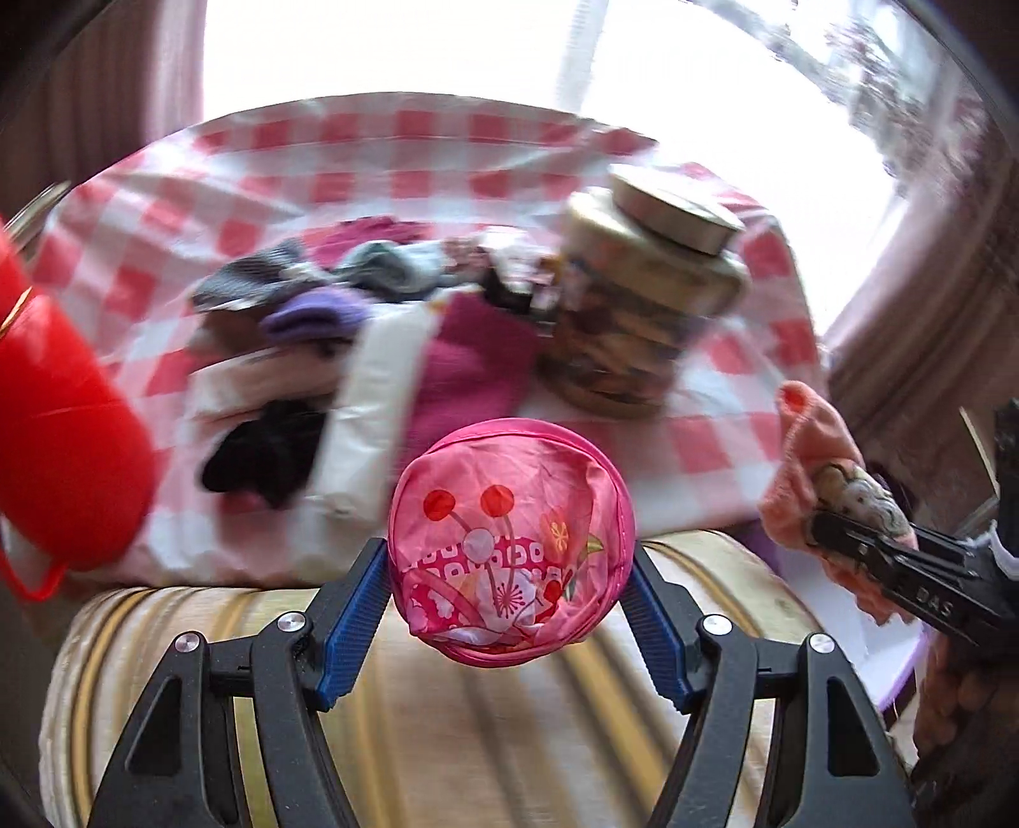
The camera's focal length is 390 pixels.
the jar at 637,306 depth estimate ... 23 centimetres
the round pink pouch at 511,542 real width ... 7 centimetres
the round pink pouch at 511,542 vs the checked tablecloth at 357,152 farther ... The checked tablecloth
